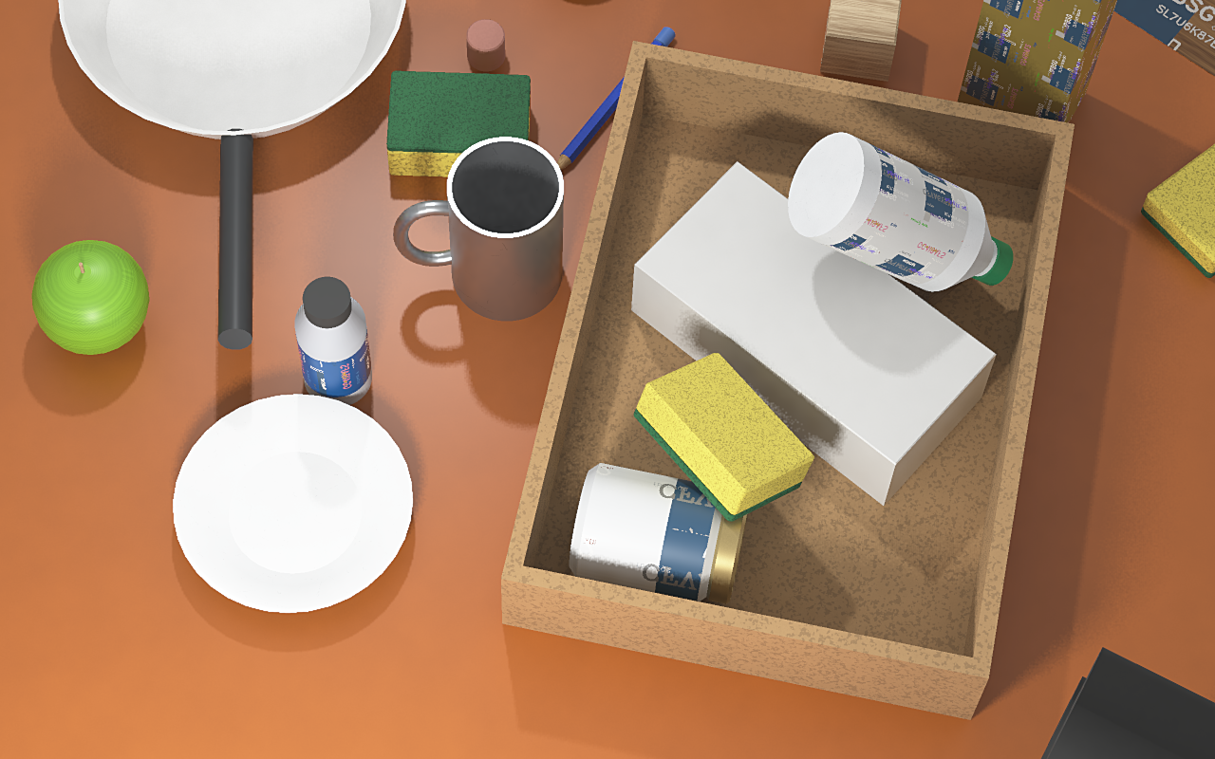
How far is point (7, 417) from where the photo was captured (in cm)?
176.2

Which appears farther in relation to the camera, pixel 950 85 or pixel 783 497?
pixel 950 85

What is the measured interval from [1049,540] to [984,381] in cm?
11.1

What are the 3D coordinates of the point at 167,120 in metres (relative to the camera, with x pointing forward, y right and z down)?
(1.850, -0.302, -0.178)

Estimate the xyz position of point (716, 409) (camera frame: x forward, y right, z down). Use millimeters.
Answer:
(1675, 68, 19)

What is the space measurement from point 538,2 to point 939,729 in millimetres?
598

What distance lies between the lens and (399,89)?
183.7 cm

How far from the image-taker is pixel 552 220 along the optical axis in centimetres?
171.4

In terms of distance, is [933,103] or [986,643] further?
[933,103]

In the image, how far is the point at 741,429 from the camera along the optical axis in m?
1.67

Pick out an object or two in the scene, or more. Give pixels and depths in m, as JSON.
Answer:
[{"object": "cylinder", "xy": [485, 45], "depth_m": 1.868}, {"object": "cube", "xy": [861, 38], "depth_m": 1.854}]

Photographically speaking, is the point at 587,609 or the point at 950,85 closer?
the point at 587,609

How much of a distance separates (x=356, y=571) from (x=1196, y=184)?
62.8 cm

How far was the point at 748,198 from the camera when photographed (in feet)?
5.81

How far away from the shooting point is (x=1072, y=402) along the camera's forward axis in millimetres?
1786

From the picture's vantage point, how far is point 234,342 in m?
1.72

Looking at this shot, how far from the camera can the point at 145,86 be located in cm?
187.4
